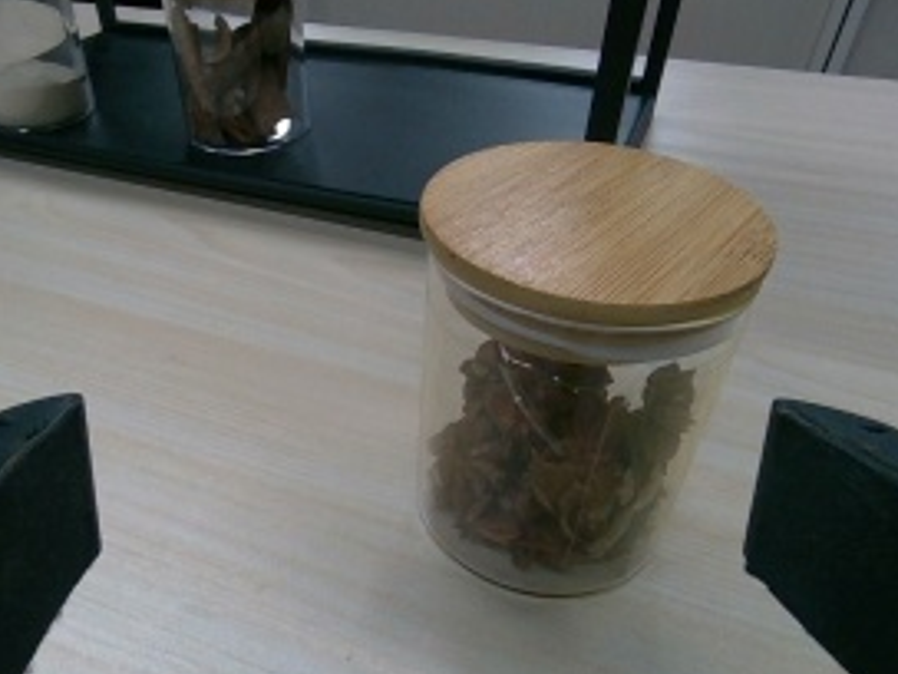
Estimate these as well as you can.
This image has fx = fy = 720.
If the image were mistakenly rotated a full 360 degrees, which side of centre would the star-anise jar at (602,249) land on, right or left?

Right

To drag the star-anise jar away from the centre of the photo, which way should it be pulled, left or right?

Right

